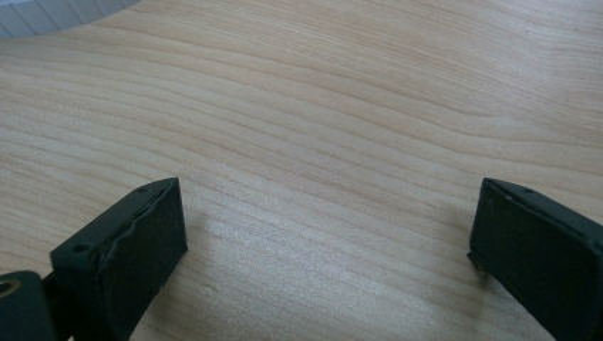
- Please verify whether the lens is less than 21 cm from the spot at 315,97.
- Yes.
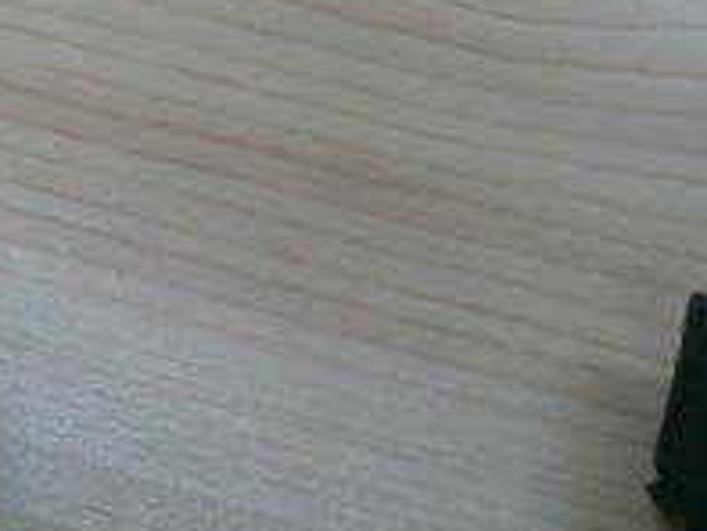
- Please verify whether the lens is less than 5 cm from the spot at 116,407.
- No.
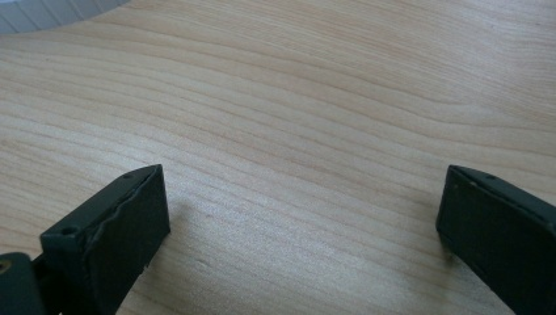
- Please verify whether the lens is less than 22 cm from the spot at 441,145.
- Yes.
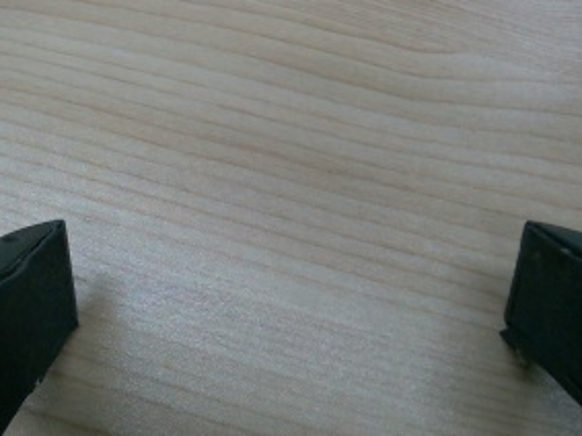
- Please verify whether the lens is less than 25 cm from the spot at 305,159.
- Yes.
